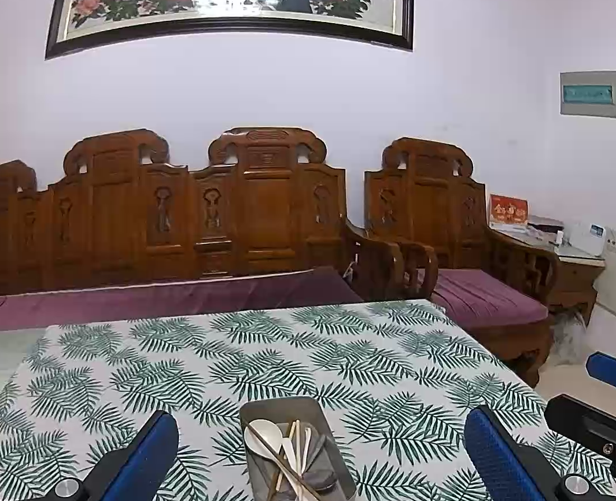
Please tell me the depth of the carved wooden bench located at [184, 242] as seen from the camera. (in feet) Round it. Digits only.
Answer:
5
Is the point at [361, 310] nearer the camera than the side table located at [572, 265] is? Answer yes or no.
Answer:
yes
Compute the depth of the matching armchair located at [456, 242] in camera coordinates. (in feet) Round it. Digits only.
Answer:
6
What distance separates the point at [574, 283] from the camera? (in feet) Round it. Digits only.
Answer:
5
